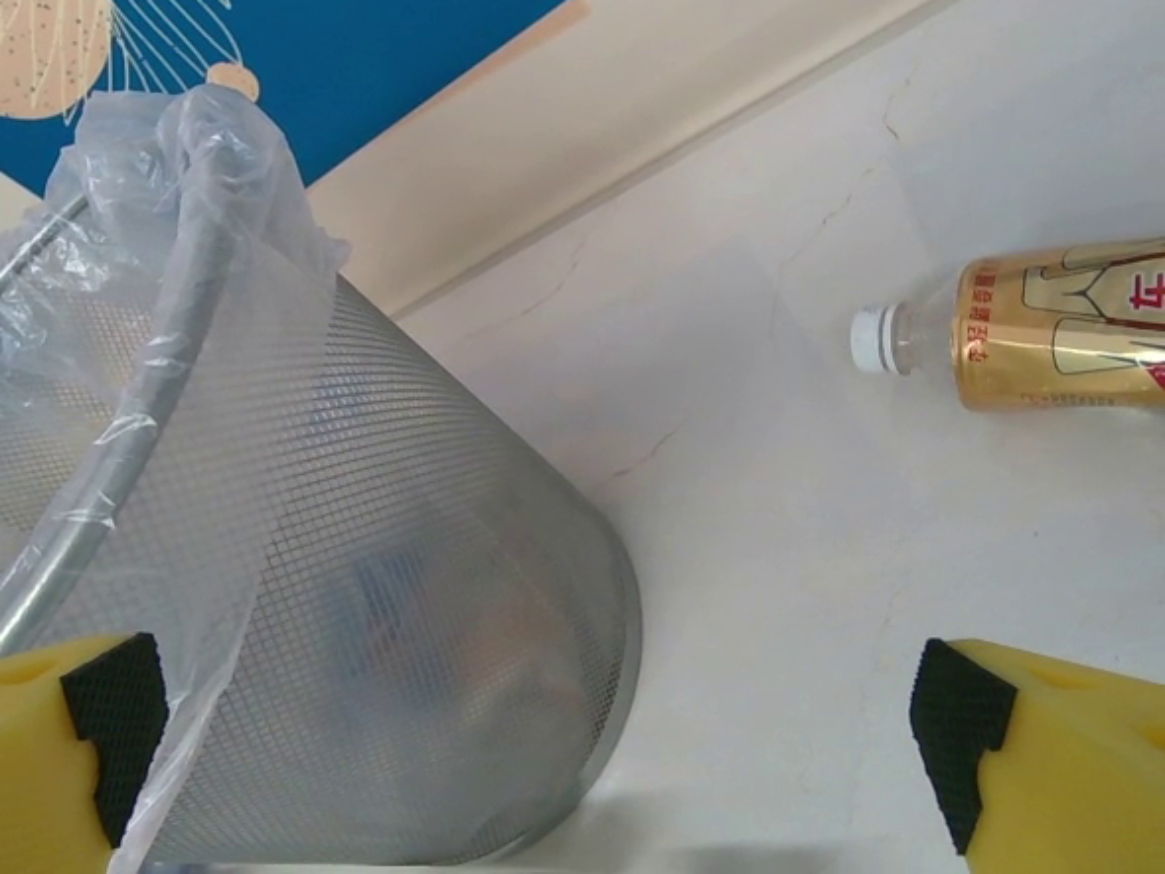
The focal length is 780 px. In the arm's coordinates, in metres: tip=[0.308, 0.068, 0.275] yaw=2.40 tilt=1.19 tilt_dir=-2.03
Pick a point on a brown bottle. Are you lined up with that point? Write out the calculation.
Brown bottle: at (1067, 332)
Spot straight below the gripper: (971, 872)
Offset right in the image ≈ 0.091 m
Offset up in the image ≈ 0.158 m
Image right, in the arm's axes = (cos(yaw), sin(yaw)) = (cos(2.40), sin(2.40)) = (-0.737, 0.675)
Image up, in the arm's axes = (-sin(yaw), cos(yaw)) = (-0.675, -0.737)
Move = offset right * image right + offset up * image up = 0.091 * (-0.737, 0.675) + 0.158 * (-0.675, -0.737) = (-0.174, -0.055) m
Target = tip + move = (0.308, 0.068) + (-0.174, -0.055) = (0.134, 0.013) m
Length of the move = sqrt((-0.174)^2 + (-0.055)^2) = 0.182 m
Lined up (within 0.02 m)? 0.182 >= 0.02, so no
